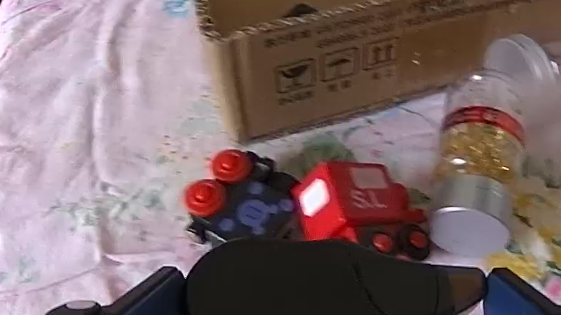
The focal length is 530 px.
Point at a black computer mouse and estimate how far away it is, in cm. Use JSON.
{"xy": [322, 306], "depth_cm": 13.6}
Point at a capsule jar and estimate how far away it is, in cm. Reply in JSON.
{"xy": [479, 170], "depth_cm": 23.5}
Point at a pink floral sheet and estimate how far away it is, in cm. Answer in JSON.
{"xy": [92, 98], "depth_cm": 31.8}
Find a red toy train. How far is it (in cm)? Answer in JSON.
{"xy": [357, 209], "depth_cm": 21.9}
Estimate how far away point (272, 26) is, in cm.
24.1
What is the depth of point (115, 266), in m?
0.24
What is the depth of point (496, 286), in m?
0.13
